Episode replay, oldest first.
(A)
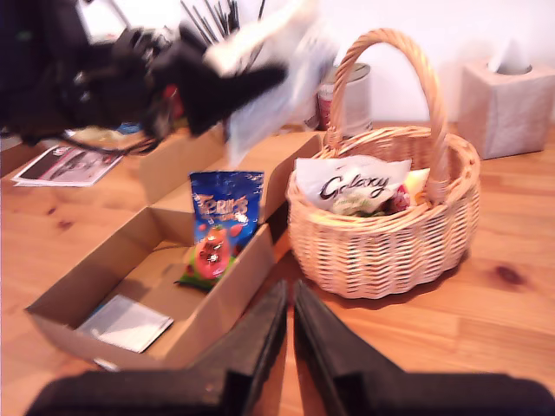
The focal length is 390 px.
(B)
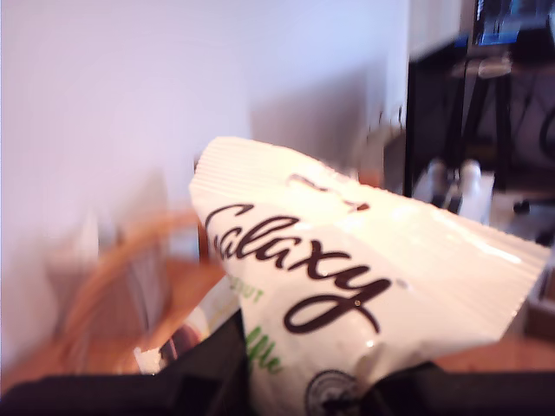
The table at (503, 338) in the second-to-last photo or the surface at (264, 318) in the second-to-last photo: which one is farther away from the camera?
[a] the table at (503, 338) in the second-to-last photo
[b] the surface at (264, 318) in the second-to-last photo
[a] the table at (503, 338) in the second-to-last photo
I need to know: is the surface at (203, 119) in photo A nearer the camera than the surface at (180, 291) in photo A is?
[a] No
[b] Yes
[b] Yes
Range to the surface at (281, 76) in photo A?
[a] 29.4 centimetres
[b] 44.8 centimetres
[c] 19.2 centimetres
[a] 29.4 centimetres
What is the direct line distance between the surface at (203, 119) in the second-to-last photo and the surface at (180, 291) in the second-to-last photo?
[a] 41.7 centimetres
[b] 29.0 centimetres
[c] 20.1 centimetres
[b] 29.0 centimetres
